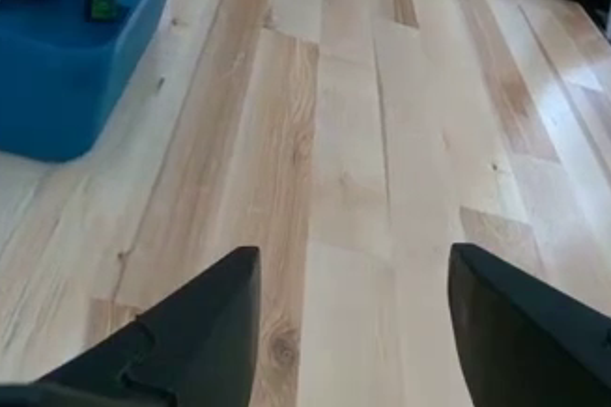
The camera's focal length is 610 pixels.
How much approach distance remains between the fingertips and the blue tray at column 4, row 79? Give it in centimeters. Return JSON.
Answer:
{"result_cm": 14.8}
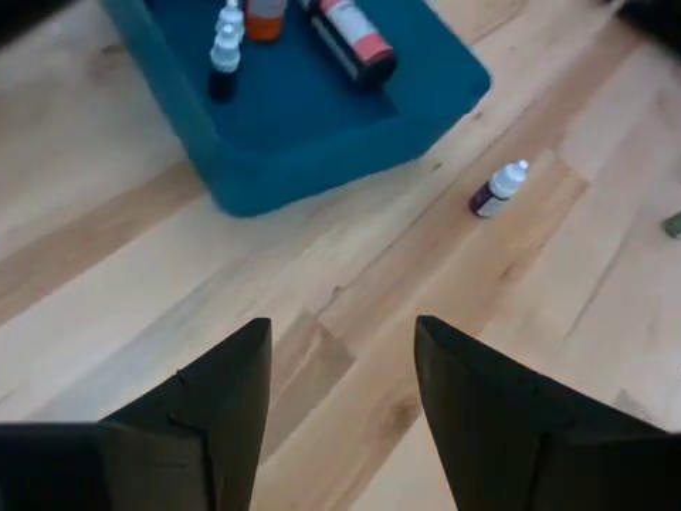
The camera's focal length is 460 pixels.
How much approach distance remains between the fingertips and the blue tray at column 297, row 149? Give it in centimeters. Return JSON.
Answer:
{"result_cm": 13.4}
